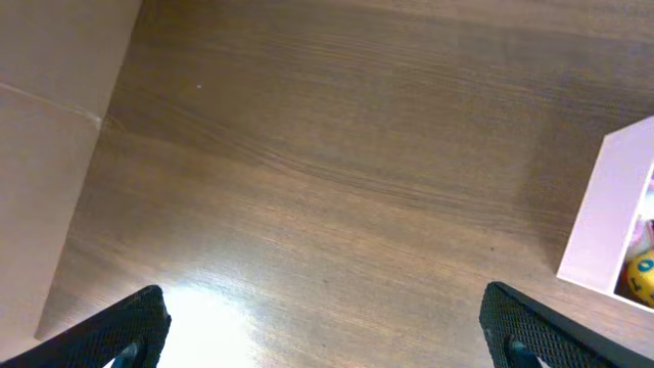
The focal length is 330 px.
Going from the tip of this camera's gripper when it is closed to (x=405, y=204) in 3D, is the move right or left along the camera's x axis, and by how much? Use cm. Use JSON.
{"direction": "right", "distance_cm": 10.6}

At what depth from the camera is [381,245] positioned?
45.2cm

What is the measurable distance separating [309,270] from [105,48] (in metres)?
0.499

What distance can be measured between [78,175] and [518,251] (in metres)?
0.686

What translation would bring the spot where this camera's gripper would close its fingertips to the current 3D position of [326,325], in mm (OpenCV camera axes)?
(-1, 160, 360)

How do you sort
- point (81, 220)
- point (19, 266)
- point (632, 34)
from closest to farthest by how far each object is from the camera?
point (632, 34) < point (19, 266) < point (81, 220)

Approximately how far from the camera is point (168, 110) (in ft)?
1.816

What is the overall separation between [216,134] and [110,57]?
0.241 metres

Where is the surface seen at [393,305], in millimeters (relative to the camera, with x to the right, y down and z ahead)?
(87, 160, 439)

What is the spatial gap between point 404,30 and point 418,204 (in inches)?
10.06

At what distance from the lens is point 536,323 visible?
7.2 cm

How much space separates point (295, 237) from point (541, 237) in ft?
1.049

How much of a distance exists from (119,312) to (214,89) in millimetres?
518

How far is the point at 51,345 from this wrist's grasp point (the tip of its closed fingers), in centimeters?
6.1

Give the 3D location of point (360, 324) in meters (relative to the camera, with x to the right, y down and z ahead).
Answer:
(0.043, 0.188, 0.445)

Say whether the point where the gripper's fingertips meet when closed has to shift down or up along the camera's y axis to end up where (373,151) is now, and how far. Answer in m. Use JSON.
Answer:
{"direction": "up", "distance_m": 0.080}

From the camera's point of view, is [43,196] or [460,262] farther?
[43,196]

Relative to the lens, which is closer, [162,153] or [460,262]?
[460,262]

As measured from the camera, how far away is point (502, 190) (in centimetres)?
42.7

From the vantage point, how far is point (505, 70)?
17.50 inches

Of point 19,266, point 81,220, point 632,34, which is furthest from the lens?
point 81,220

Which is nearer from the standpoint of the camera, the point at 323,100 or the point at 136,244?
the point at 323,100

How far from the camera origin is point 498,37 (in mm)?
452

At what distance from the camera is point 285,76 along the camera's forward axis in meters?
0.514

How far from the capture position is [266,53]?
52.7cm

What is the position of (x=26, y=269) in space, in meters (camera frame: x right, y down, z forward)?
(-0.472, 0.132, 0.513)

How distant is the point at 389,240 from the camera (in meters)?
0.450
